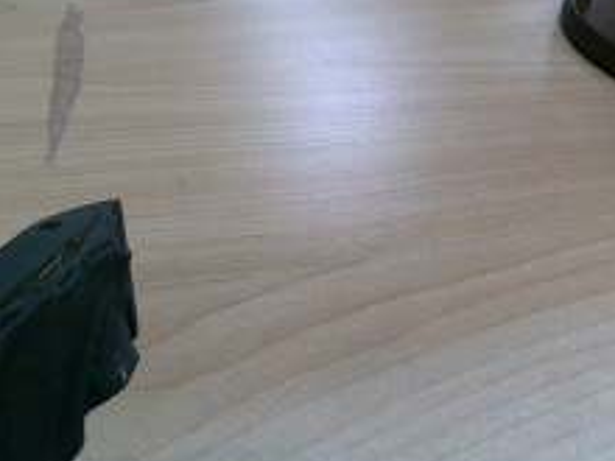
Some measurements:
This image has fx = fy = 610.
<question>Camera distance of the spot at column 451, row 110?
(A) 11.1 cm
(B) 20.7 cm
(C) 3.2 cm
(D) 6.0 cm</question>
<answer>(B)</answer>
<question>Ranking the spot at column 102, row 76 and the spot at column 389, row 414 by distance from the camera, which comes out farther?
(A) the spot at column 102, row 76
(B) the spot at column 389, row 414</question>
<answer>(A)</answer>
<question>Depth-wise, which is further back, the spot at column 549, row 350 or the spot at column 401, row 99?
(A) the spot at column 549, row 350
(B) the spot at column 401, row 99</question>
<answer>(B)</answer>
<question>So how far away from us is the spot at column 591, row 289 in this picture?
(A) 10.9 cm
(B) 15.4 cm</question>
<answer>(B)</answer>
